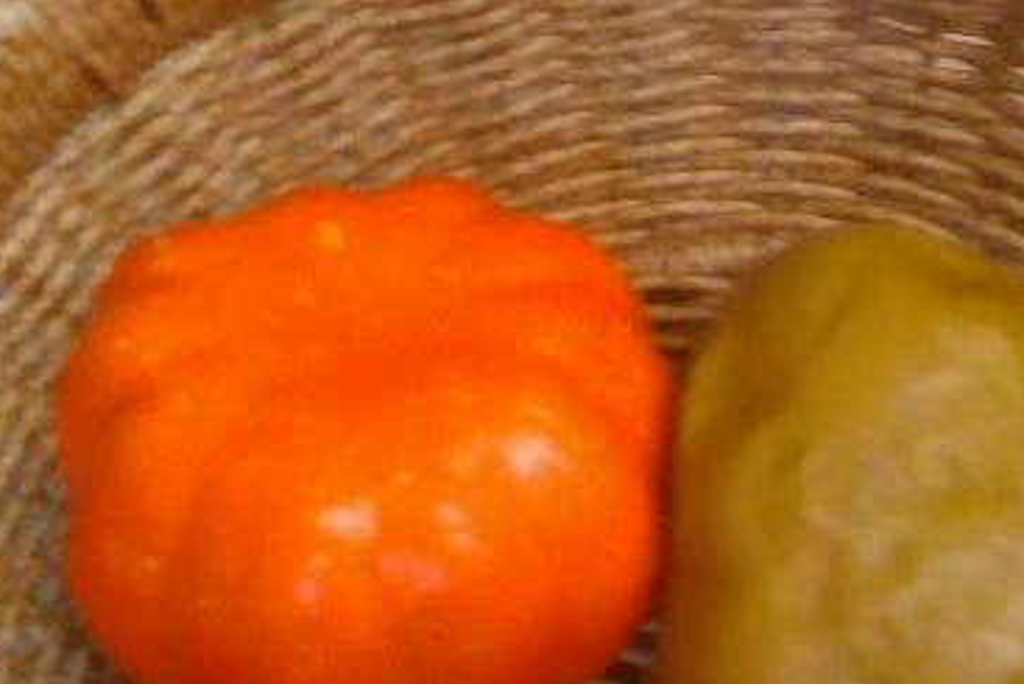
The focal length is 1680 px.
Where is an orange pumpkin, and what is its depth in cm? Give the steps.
Pixel: (364, 417)
Endpoints: (67, 488), (666, 448)
Apparent span = √((666 - 67)² + (488 - 448)²) = 600 px
Real span ≈ 7.2 cm
Distance = focal length · real span / apparent span = 1680 · 7.2 / 600 = 20.2 cm
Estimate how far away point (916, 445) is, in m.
0.194
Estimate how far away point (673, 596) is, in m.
0.203
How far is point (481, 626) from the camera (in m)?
0.194
